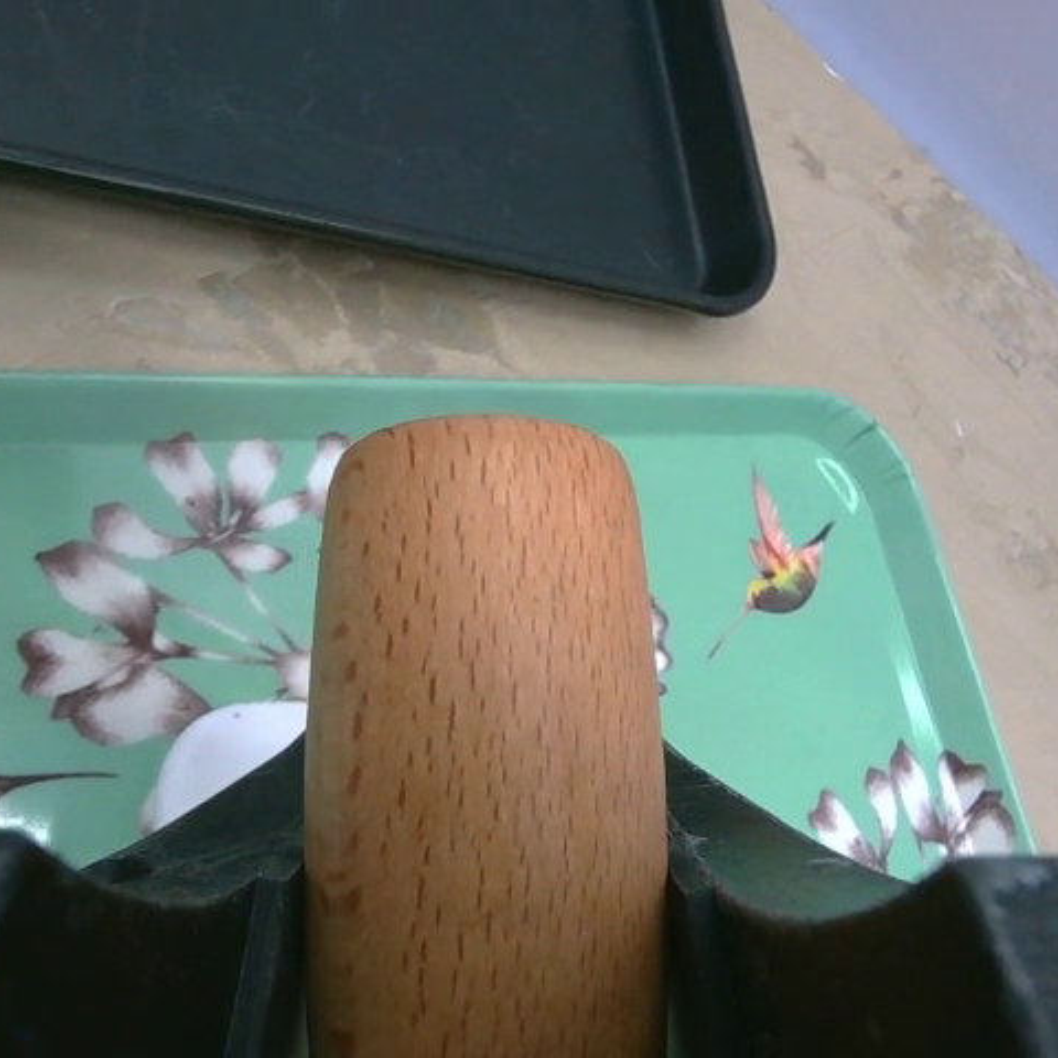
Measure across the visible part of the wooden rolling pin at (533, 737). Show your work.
True size ≈ 3.4 cm
Edges: (307, 737), (660, 737)
Size in the image = 660 - 307 = 353 px
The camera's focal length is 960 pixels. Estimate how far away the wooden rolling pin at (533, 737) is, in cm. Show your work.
Distance from the camera = focal length · true size / size in the image = 960 · 3.4 / 353 = 9.2 cm
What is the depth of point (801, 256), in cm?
39.7
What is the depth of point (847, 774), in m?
0.317
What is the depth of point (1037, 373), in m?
0.462
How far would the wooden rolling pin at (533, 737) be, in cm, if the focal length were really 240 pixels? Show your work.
Distance from the camera = focal length · true size / size in the image = 240 · 3.4 / 353 = 2.3 cm
